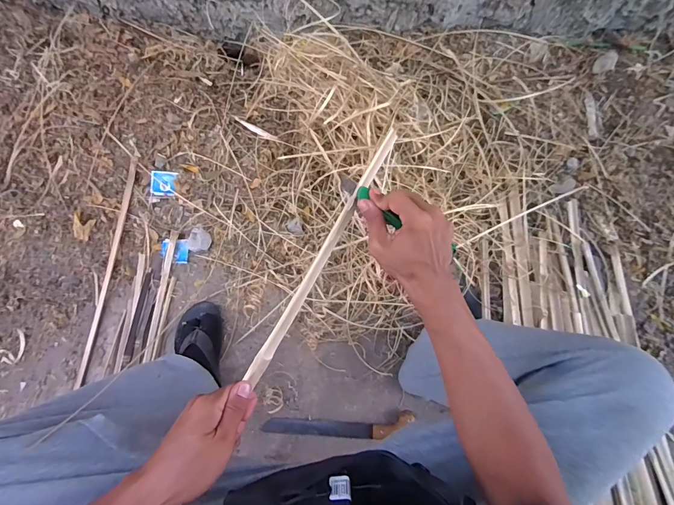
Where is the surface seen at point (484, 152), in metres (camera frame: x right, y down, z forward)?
(0.364, -0.246, 0.886)

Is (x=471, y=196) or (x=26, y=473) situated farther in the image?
(x=471, y=196)

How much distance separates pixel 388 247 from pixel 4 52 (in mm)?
1070

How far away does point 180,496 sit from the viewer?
1.019 ft

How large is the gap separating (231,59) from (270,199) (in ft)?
1.32

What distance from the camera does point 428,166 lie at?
0.84 meters

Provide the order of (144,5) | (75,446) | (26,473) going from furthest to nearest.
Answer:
(144,5) → (75,446) → (26,473)

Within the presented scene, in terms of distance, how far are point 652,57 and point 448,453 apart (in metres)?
1.16

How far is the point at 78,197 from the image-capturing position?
86.7cm

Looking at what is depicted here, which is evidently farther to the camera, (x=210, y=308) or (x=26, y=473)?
(x=210, y=308)

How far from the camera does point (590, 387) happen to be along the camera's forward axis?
391 mm

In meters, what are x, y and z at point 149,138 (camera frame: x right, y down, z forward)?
(-0.468, -0.285, 0.894)

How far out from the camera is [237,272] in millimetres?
869

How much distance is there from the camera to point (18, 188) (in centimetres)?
86.1

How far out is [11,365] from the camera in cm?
80.7

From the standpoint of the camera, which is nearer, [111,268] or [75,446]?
[75,446]

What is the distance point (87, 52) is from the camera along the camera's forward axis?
896 mm

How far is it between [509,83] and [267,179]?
2.174ft

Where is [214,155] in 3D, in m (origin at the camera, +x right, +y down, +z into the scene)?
(-0.306, -0.243, 0.895)

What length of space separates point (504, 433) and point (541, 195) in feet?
2.38

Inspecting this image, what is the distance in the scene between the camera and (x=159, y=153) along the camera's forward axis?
888mm

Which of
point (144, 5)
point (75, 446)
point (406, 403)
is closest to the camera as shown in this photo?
point (75, 446)

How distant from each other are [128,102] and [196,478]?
91.6cm
